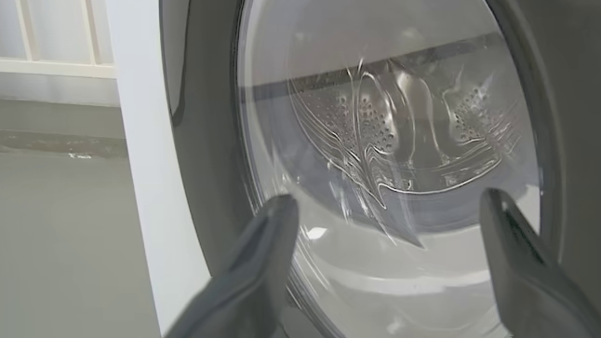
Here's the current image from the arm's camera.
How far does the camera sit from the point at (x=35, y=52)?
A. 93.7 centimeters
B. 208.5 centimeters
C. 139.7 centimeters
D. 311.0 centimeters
C
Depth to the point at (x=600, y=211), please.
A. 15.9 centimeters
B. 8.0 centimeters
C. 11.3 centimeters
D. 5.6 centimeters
C
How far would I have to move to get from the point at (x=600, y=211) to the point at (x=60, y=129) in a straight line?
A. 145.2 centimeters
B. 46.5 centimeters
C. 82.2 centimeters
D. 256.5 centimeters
A
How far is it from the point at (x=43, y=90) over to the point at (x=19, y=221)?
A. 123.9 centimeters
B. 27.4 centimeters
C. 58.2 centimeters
C
